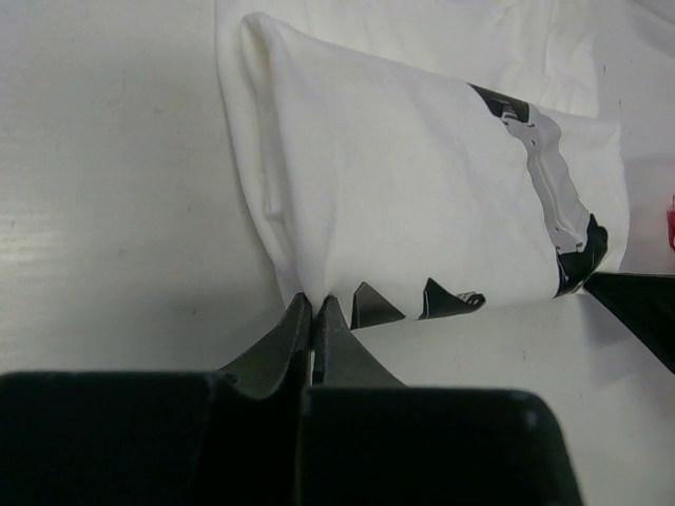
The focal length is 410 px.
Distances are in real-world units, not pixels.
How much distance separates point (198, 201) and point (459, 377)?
0.168 m

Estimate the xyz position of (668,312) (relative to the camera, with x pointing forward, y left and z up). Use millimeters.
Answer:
(258, -210, -36)

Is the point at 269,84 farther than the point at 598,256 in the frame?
No

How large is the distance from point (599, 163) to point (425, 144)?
0.160 m

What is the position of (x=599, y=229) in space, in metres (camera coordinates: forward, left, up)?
(0.263, -0.169, 0.017)

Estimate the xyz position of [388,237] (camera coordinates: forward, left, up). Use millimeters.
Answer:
(164, -21, 7)

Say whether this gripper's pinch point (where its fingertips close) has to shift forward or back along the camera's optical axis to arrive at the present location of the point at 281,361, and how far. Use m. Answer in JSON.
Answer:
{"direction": "back", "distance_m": 0.063}

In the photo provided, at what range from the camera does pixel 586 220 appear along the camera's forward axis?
25.7 centimetres

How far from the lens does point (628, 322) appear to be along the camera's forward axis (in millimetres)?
275

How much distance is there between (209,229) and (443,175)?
0.343 feet

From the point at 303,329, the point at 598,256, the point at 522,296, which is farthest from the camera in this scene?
the point at 598,256

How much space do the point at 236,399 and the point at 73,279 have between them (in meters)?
0.126

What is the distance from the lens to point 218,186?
16.9cm

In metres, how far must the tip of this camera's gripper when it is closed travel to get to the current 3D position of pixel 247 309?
0.037

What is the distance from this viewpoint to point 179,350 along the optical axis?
0.154 metres

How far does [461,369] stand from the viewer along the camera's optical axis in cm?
23.3

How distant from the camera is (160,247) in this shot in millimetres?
154

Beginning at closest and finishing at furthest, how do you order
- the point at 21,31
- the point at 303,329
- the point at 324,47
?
1. the point at 303,329
2. the point at 21,31
3. the point at 324,47

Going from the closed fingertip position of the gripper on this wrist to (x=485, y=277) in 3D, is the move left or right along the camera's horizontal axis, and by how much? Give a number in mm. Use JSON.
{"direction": "right", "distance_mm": 77}

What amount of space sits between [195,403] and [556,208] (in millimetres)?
255

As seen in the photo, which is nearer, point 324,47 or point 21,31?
point 21,31

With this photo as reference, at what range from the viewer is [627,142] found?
382 millimetres

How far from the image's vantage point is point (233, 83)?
0.171 m

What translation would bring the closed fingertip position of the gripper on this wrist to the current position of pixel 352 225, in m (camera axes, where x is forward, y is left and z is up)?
(0.007, -0.012, 0.029)

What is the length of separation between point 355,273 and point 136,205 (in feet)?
0.278

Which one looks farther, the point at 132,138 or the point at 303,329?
the point at 132,138

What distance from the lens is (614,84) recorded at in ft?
1.247
